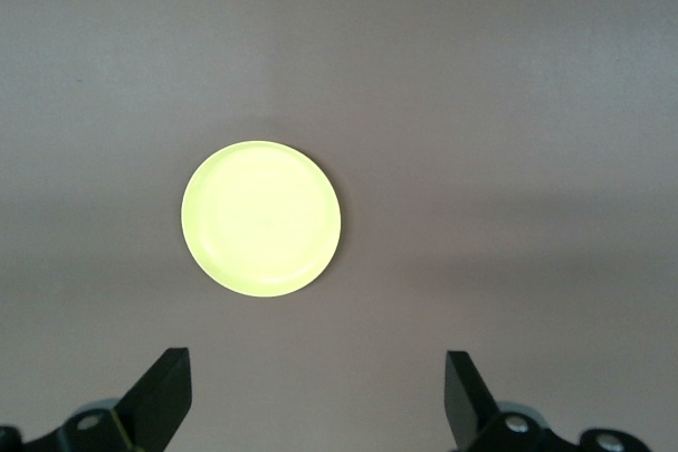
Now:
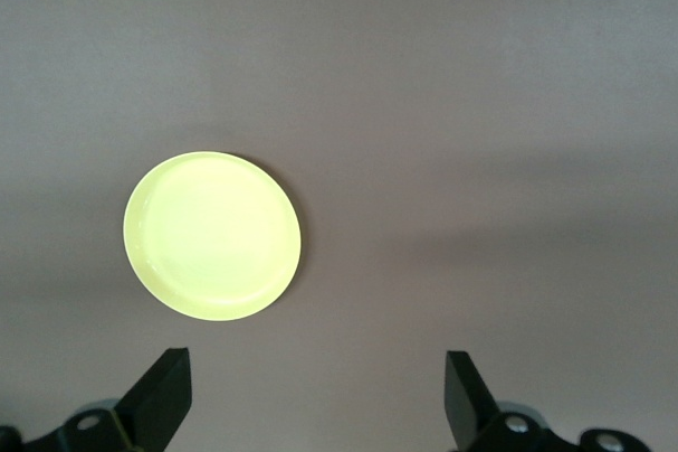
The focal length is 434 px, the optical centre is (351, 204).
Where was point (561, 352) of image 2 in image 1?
[569, 349]
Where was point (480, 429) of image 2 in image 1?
on the gripper
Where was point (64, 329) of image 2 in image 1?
[116, 296]
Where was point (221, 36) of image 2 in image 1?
[285, 41]
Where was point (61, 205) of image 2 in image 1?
[127, 181]
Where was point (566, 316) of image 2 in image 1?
[576, 314]
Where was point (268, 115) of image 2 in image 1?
[320, 113]
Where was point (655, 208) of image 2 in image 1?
[661, 220]
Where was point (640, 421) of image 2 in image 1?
[640, 420]
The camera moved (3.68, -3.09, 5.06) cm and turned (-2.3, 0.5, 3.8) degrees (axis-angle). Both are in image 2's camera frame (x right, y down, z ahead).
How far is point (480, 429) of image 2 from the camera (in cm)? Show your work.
Match in image 1: it moves with the camera, so can't triangulate
Depth ≈ 11.1 cm
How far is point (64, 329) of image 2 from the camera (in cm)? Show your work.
Match in image 1: (116, 296)
Lens distortion: small
With the camera's turn undone = (116, 296) rotated by (2.3, -0.5, -3.8) degrees = (119, 294)
Parallax in x = 119 - 64 = 55 px
Pixels from centre = 119 - 351 = -232 px
Depth = (focal length · move right - pixels from centre · move ahead) / parallax = (434 · 3.68 - (-232) · 5.06) / 55 = (1597.12 - (-1173.92)) / 55 = 2771.04 / 55 = 50.4 cm
